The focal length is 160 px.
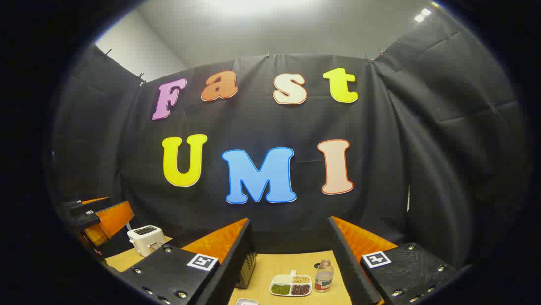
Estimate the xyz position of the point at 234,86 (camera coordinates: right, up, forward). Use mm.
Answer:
(-215, 433, 841)

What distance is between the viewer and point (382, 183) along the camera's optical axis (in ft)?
2.127

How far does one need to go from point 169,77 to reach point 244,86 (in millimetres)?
596

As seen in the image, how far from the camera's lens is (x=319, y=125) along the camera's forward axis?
0.756 m

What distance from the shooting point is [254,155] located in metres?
0.761

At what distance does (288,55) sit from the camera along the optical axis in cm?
88.2

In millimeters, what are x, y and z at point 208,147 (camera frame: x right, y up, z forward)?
(-324, 31, 790)

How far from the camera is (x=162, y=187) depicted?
0.751 metres

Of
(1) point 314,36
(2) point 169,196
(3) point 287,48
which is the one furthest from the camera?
(3) point 287,48

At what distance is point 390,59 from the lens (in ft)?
2.112

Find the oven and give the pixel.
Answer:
(247, 269)

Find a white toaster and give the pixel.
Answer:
(146,239)

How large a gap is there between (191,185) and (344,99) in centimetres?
98.3

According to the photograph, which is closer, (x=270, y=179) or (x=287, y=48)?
(x=270, y=179)

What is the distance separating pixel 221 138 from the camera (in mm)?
791

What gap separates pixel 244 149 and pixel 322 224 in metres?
0.571

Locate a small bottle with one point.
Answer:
[323,275]

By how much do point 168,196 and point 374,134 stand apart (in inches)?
47.08

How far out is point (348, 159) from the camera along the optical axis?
2.364 ft

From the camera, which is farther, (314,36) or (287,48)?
(287,48)
